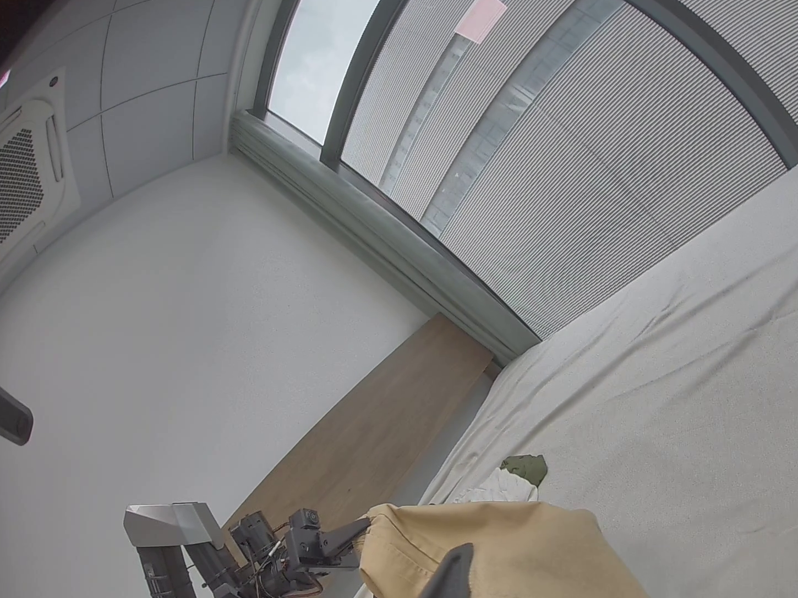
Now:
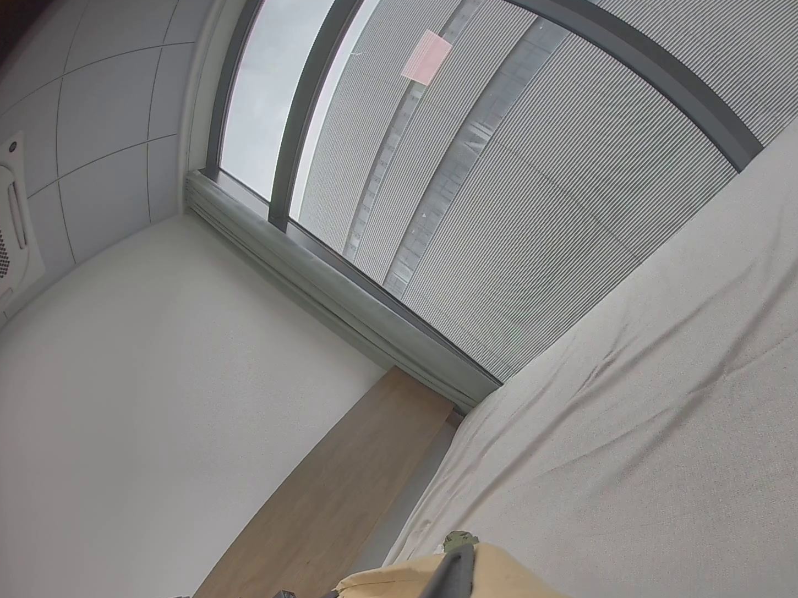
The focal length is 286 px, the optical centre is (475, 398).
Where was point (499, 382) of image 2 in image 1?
[539, 338]
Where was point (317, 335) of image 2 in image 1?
[364, 277]
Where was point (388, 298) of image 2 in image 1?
[438, 246]
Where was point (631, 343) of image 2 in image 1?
[688, 299]
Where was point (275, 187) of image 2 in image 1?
[330, 130]
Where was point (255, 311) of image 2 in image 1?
[303, 249]
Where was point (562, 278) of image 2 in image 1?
[615, 242]
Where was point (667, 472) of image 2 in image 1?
[730, 385]
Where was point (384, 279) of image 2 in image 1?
[437, 227]
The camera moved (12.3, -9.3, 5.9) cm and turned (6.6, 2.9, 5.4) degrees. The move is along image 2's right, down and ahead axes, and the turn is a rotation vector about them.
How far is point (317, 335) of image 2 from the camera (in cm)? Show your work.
Same point in image 1: (364, 277)
Lens distortion: too large to triangulate
Depth by eye ≈ 141.3 cm
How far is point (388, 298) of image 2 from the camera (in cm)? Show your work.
Same point in image 1: (438, 246)
Lens distortion: too large to triangulate
Depth by eye ≈ 139.1 cm
